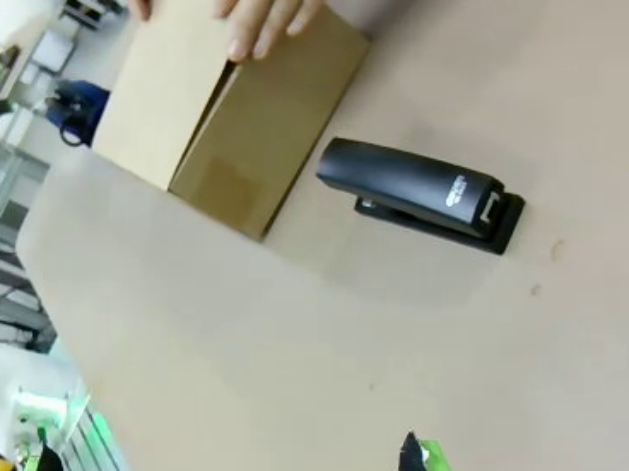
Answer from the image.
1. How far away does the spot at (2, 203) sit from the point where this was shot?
214.2 cm, roughly.
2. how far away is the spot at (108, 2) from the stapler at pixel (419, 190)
483.1 cm or so.
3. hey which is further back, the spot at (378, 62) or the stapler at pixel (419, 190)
The spot at (378, 62) is more distant.
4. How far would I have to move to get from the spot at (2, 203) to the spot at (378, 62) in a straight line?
It's about 207.4 cm.
